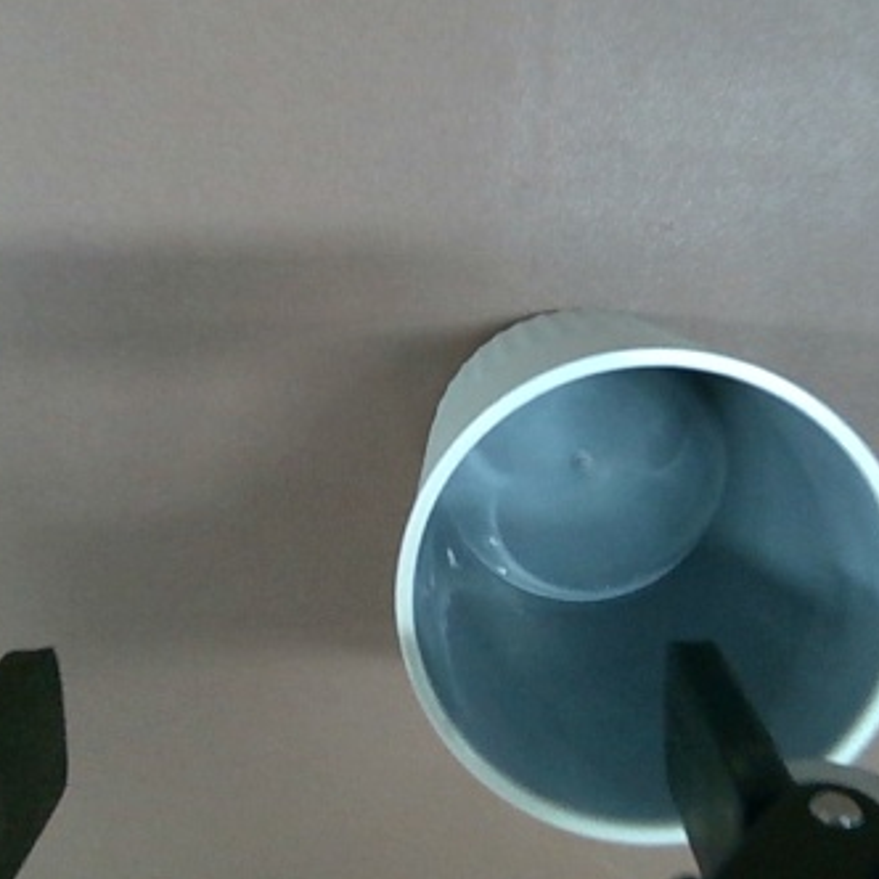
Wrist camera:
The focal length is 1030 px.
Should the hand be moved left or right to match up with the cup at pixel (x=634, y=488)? Right.
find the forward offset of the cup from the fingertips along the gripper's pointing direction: ~81 mm.
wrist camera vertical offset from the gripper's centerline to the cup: Up by 4 mm.
